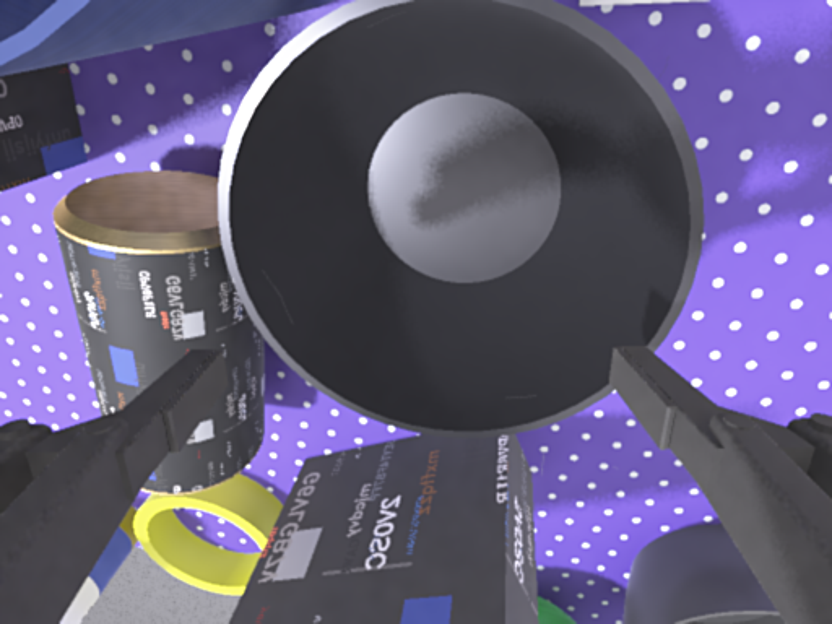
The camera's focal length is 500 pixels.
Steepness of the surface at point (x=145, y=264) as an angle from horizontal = 22 deg
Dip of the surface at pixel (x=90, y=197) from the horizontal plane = 90 deg
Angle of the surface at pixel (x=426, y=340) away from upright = 29 deg
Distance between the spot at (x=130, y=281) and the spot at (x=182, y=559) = 248 millimeters
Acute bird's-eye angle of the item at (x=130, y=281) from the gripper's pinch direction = 81 deg
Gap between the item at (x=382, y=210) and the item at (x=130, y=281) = 11 millimeters
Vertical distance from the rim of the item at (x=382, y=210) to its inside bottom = 58 millimeters
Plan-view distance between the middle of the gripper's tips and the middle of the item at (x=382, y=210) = 19 millimeters
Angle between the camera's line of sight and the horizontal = 58 deg
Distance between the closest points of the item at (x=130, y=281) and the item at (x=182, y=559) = 58 millimeters
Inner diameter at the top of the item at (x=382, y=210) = 122 millimeters
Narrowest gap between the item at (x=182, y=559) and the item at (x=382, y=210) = 156 millimeters
